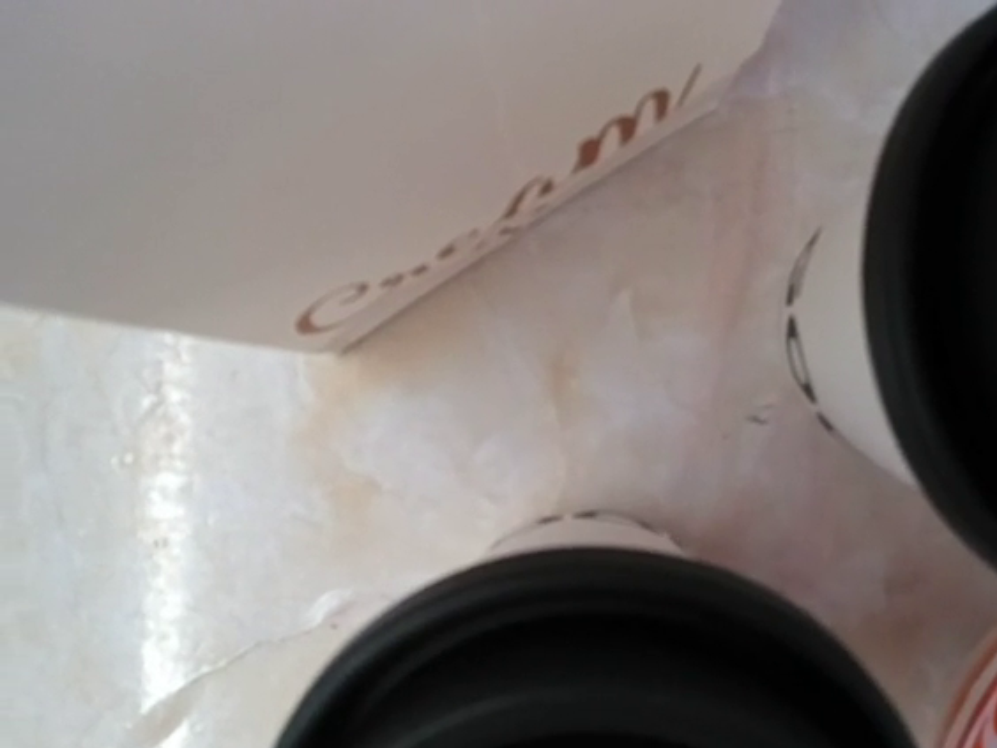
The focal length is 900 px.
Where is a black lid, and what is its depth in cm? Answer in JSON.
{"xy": [555, 699], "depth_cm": 8.7}
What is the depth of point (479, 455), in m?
0.213
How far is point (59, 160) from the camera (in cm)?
6.8
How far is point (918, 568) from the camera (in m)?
0.212
